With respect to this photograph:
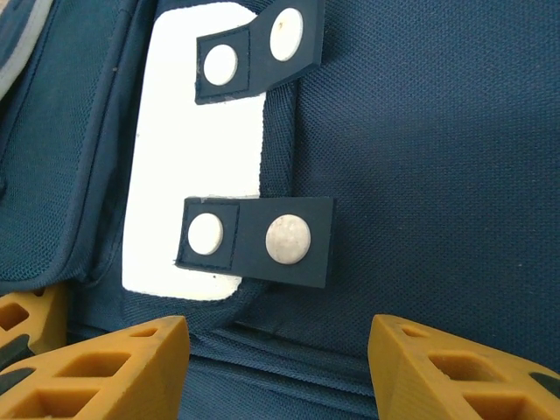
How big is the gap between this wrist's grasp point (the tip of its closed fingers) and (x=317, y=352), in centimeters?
2.1

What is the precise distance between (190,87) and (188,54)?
0.044 ft

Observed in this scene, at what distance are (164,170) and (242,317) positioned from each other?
0.197 feet

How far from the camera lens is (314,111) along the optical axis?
111 millimetres

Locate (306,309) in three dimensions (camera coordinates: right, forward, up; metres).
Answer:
(0.009, 0.110, -0.032)

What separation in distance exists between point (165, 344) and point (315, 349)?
50mm

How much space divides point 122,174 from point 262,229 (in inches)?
3.28

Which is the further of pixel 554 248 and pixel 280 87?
pixel 280 87

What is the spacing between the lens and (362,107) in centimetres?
10.5

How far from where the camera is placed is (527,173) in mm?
85

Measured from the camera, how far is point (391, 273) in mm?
99

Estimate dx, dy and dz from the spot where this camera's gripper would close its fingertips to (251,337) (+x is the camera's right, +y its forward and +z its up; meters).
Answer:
(-0.010, 0.023, -0.010)

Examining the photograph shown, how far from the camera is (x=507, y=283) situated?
0.281ft

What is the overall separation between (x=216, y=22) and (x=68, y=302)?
5.44 inches

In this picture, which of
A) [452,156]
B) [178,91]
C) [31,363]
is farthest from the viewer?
[178,91]

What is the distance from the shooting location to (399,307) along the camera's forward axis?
0.097m

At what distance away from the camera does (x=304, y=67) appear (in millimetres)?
99

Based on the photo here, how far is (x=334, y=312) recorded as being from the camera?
0.348 feet

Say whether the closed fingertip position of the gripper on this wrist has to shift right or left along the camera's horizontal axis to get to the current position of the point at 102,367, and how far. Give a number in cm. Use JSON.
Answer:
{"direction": "left", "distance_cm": 3.8}

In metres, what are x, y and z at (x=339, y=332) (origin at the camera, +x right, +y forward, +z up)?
(0.019, 0.105, -0.038)

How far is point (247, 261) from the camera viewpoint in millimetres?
102

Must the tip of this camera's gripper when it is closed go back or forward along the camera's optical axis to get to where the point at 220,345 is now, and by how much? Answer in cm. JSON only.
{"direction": "forward", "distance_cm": 2.4}

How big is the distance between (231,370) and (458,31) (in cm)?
12.7

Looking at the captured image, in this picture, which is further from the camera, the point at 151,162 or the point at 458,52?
the point at 151,162

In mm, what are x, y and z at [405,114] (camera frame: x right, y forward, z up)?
(37, 100, 27)

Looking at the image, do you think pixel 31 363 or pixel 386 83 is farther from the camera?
pixel 386 83

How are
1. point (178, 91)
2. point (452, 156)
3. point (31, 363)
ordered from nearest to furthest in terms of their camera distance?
point (31, 363), point (452, 156), point (178, 91)
